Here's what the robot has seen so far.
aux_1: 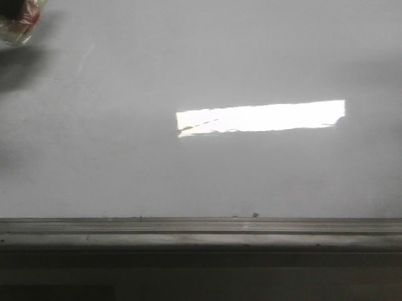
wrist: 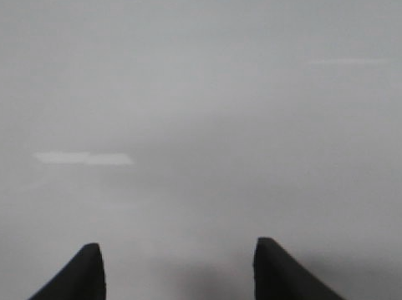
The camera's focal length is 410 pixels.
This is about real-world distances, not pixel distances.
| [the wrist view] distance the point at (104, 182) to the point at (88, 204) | 15 millimetres |
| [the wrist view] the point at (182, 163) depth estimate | 205 millimetres |
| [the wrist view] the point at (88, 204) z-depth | 218 millimetres |
